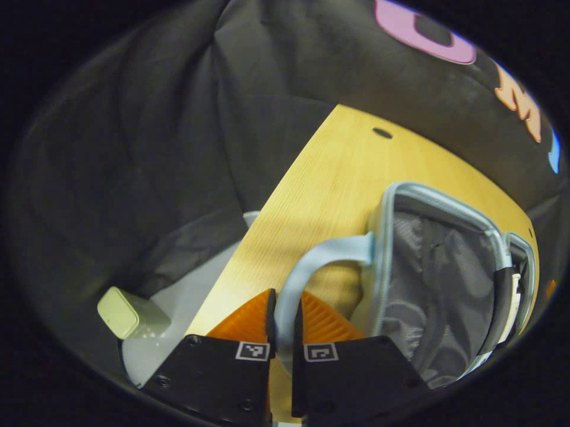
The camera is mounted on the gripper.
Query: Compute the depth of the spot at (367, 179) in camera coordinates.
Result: About 280 mm.
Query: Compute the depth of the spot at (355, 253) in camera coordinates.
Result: About 150 mm.
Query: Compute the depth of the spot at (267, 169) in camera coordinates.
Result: About 746 mm.
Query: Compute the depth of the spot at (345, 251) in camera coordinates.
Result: About 149 mm.
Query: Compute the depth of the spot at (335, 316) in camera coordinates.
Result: About 97 mm.
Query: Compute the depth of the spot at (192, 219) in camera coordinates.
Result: About 657 mm.
